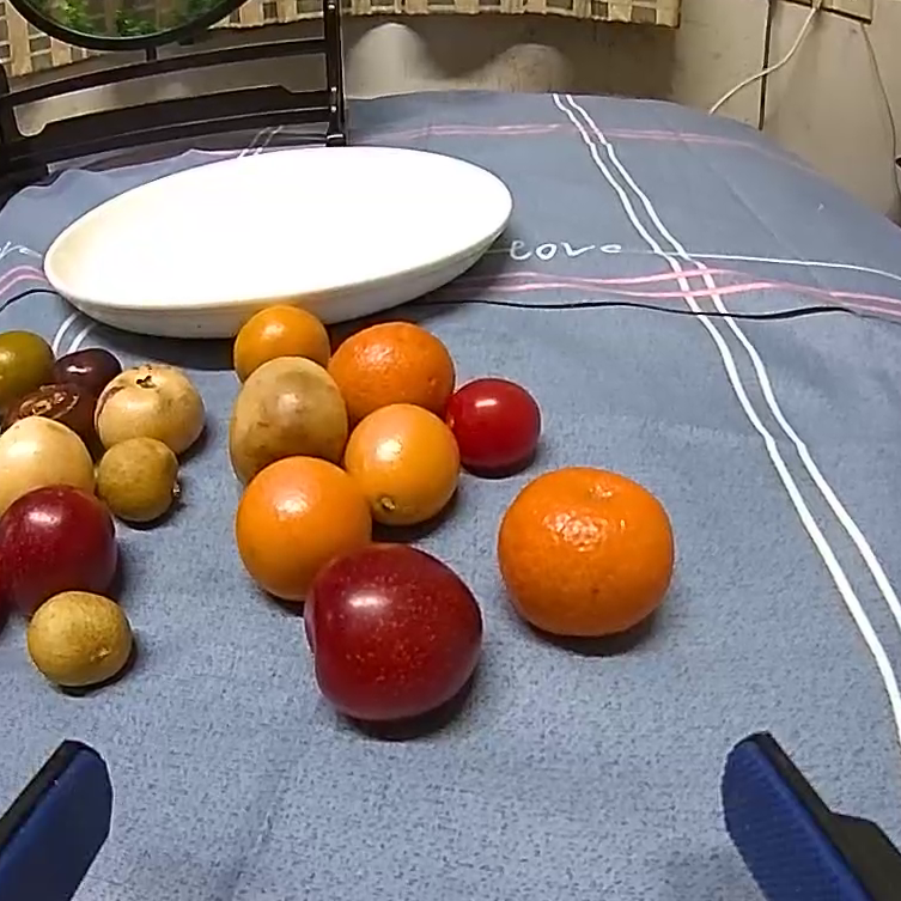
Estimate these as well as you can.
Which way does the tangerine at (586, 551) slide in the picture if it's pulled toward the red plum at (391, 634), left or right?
Left.

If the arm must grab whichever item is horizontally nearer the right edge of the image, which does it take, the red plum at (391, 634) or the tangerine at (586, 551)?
The tangerine.

